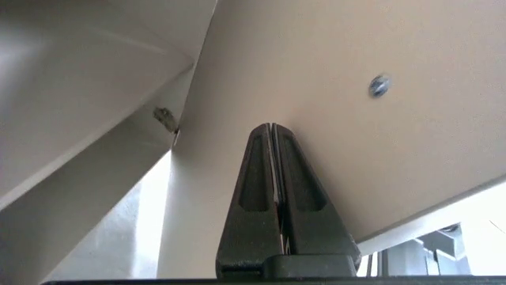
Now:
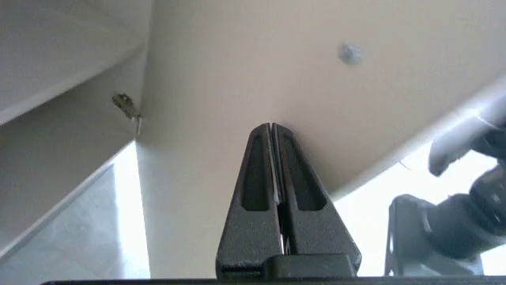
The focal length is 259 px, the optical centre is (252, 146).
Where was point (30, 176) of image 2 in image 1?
[80, 191]
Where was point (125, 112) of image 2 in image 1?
[165, 125]
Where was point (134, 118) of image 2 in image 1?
[173, 131]
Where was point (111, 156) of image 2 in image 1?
[148, 169]
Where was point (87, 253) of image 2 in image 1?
[128, 263]
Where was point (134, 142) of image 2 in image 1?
[169, 152]
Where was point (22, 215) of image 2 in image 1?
[76, 228]
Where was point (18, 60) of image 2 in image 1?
[96, 88]
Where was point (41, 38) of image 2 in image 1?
[110, 65]
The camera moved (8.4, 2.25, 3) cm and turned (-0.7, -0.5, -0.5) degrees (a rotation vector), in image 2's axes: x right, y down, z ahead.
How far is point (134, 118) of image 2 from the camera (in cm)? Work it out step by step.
In image 1: (173, 131)
Lens distortion: small
Without the rotation = (173, 131) rotated by (0.7, 0.5, 0.5) degrees = (176, 127)
Parallax in x = 176 - 134 = 42 px
Pixels from centre = 176 - 252 = -76 px
Depth = (focal length · move right - pixels from centre · move ahead) / parallax = (259 · 8.4 - (-76) · 3) / 42 = (2175.6 - (-228)) / 42 = 2403.6 / 42 = 57.2 cm
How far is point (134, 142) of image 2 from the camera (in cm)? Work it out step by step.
In image 1: (169, 152)
Lens distortion: small
Without the rotation = (169, 152) rotated by (0.7, 0.5, 0.5) degrees = (171, 148)
Parallax in x = 171 - 134 = 37 px
Pixels from centre = 171 - 252 = -81 px
Depth = (focal length · move right - pixels from centre · move ahead) / parallax = (259 · 8.4 - (-81) · 3) / 37 = (2175.6 - (-243)) / 37 = 2418.6 / 37 = 65.4 cm
